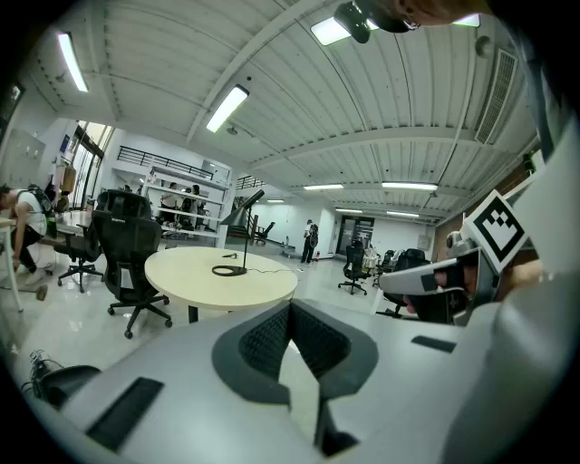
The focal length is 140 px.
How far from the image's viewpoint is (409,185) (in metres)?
2.362

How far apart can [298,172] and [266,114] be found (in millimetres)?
2402

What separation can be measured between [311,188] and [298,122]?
7.254 ft

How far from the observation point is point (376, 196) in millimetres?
4617

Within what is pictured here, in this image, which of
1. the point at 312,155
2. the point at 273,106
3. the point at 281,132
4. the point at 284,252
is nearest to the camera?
the point at 273,106

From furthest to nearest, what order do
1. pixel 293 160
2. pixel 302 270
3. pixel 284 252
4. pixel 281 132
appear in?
pixel 284 252, pixel 302 270, pixel 293 160, pixel 281 132

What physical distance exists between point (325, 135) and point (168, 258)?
2874 mm

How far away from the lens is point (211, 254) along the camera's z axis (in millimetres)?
1059

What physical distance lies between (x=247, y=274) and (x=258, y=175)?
171.95 inches

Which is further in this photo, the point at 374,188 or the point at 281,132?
the point at 374,188

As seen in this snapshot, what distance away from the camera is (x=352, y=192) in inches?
192.74

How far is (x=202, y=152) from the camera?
3.025m

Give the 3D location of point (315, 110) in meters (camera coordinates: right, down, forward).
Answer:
(0.403, -1.866, 1.669)

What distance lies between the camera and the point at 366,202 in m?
5.454

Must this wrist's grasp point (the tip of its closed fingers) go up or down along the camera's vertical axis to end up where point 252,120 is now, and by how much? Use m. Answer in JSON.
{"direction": "up", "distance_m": 2.122}

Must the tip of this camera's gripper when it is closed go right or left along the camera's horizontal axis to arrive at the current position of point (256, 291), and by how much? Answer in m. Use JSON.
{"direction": "left", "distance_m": 0.166}

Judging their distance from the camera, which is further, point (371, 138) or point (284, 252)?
point (284, 252)

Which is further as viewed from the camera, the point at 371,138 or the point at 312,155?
the point at 312,155

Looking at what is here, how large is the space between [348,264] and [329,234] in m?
2.879

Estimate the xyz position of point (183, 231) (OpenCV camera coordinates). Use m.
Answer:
(-2.342, -0.009, 2.597)

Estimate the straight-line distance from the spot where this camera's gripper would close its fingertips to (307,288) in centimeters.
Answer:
295.8

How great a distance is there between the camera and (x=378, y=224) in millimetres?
5638

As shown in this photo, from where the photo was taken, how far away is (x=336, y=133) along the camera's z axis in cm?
210.4

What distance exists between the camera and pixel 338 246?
19.862 ft

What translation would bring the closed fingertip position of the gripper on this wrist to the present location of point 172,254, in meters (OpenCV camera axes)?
(-0.830, 0.104, 0.679)

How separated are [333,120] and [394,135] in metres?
0.983

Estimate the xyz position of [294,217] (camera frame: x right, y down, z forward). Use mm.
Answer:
(199, -646, 5890)
